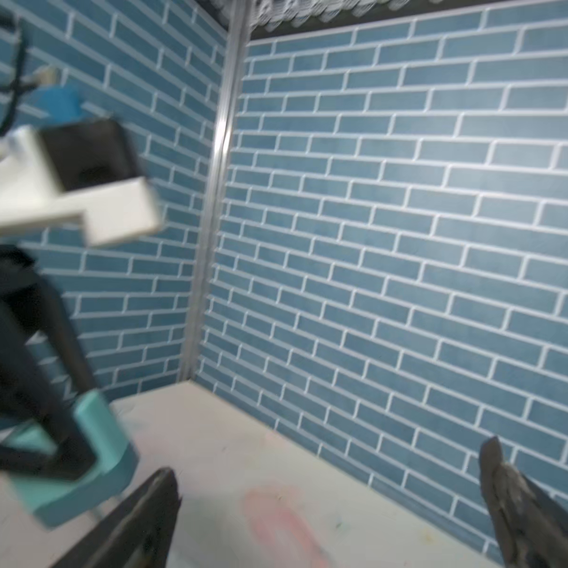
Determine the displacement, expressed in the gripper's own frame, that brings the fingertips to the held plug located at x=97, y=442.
left: 105 millimetres, then down: 34 millimetres, then forward: 39 millimetres

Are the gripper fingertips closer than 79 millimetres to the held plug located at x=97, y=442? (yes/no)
no

